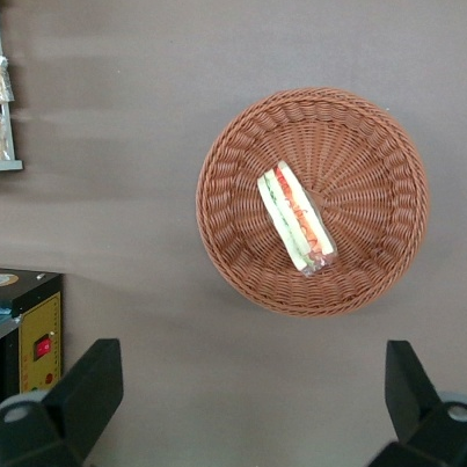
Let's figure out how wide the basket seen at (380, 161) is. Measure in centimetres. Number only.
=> 29.2
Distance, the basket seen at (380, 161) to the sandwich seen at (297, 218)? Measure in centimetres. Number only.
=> 15.1
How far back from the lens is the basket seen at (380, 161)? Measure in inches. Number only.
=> 23.6
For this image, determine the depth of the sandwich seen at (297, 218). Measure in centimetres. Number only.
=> 52.9
